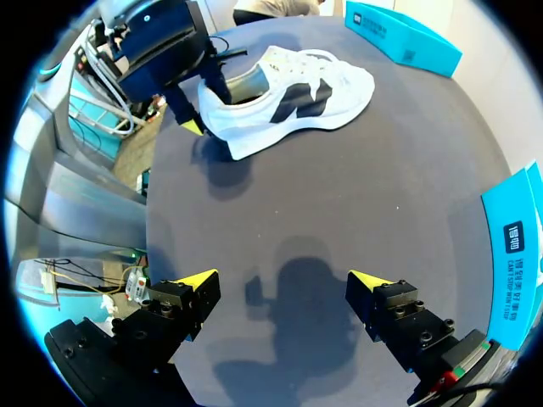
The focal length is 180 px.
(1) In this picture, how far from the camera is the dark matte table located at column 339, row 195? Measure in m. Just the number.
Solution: 0.23
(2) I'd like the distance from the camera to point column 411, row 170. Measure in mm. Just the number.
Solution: 222
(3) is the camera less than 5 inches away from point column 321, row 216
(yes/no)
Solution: no
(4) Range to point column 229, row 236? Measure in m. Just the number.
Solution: 0.23
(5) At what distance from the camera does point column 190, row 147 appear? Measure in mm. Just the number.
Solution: 280
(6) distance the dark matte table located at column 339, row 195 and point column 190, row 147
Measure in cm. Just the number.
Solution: 27
